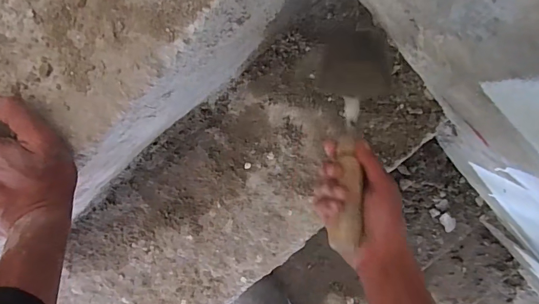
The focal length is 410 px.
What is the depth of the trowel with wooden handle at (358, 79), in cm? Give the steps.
Edges: (357, 28), (338, 252)
Actual span ≈ 25.5 cm
Apparent span = √((357 − 338)² + (252 − 28)²) = 225 px
Distance from the camera = focal length × actual span / apparent span = 410 × 25.5 / 225 = 46.5 cm
